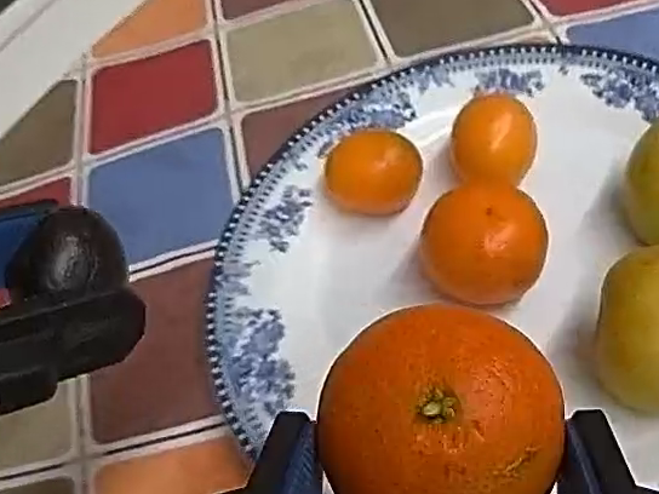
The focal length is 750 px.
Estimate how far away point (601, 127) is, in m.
0.286
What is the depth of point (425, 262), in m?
0.238
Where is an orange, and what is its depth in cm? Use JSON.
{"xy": [437, 421], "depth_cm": 10.2}
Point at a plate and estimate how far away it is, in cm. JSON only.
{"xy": [303, 274], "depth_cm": 25.7}
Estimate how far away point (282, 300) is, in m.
0.248
